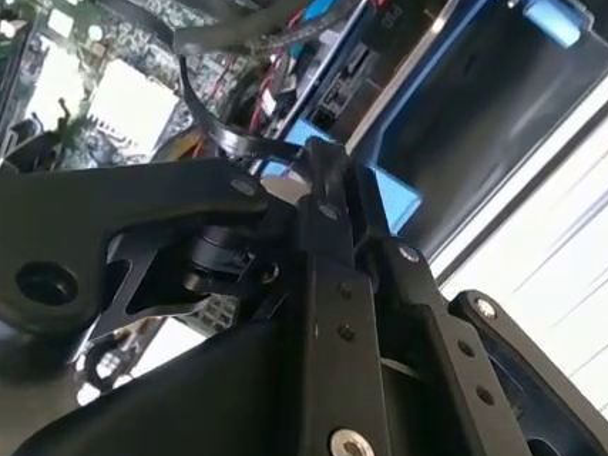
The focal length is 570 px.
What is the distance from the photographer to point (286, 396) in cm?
7.5

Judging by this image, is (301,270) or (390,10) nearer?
(301,270)

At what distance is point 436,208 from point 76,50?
0.240 metres

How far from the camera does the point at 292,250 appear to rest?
0.347 ft

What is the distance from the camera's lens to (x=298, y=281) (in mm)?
95

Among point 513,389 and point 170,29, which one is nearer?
point 513,389

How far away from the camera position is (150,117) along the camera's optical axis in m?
0.342

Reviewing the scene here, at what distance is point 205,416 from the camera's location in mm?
71

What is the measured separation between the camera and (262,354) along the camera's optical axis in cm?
8.5

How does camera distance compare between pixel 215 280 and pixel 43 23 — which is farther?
pixel 43 23

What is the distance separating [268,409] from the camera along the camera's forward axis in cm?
7.6

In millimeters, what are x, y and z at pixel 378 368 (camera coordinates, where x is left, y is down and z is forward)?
(-11, 20, 81)

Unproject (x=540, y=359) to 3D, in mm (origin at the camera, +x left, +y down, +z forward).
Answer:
(-45, 25, 108)

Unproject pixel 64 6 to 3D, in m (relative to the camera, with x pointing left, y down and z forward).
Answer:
(0.139, -0.129, 0.322)

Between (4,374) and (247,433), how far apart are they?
0.100ft

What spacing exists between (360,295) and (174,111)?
0.885 feet

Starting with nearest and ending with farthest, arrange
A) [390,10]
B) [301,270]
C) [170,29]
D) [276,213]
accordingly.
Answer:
[301,270] < [276,213] < [390,10] < [170,29]

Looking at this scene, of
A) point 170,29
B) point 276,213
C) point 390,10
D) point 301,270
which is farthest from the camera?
point 170,29

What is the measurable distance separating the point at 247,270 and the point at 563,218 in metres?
0.288

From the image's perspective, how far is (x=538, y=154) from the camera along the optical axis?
16.8cm

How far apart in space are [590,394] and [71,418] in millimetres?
418

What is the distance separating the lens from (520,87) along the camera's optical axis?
8.70 inches
